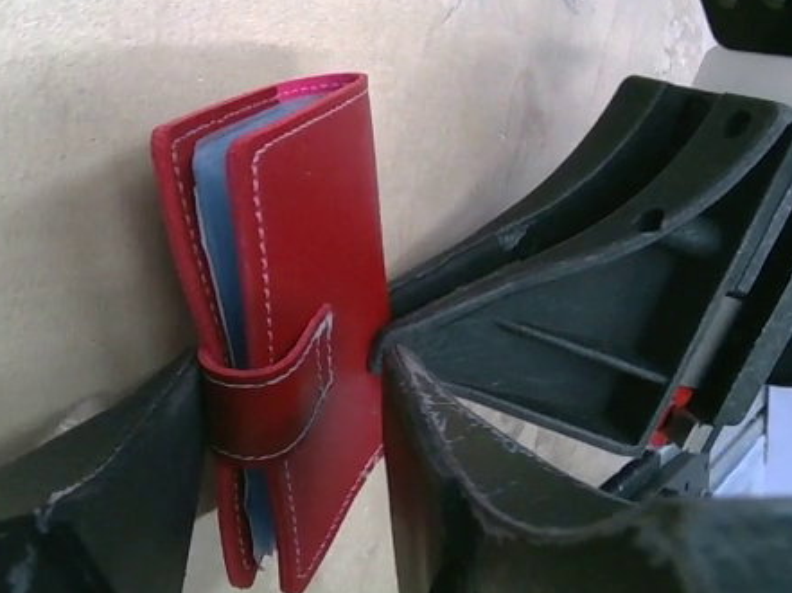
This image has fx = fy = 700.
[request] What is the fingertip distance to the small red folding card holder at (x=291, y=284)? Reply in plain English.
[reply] Straight-line range from the fingertips to the small red folding card holder at (x=291, y=284): 0.018 m.
